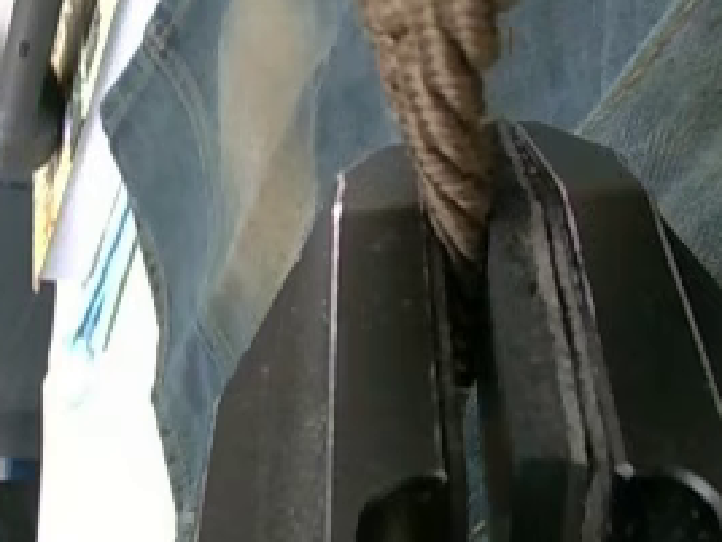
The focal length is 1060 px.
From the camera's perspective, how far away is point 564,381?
2.46 inches

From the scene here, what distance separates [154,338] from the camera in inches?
20.74

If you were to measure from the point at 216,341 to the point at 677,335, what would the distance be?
0.335 metres

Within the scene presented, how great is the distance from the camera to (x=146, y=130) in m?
0.499

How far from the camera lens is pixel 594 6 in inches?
7.04

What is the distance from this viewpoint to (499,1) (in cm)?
6.2

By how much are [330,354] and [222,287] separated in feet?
1.070

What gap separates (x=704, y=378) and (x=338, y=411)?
0.022 meters

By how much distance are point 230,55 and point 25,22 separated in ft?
0.763

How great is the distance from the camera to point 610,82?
0.564 ft

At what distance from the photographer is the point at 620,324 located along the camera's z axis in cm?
6.4

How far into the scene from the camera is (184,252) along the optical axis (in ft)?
1.460

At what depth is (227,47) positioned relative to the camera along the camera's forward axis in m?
0.412

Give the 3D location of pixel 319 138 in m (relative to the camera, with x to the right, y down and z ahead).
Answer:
(-0.012, -0.039, 0.305)

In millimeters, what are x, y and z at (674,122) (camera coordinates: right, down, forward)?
(47, -22, 153)

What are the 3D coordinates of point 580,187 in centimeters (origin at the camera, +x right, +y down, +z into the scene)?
(1.6, -0.6, 7.5)

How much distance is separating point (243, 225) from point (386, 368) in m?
0.310
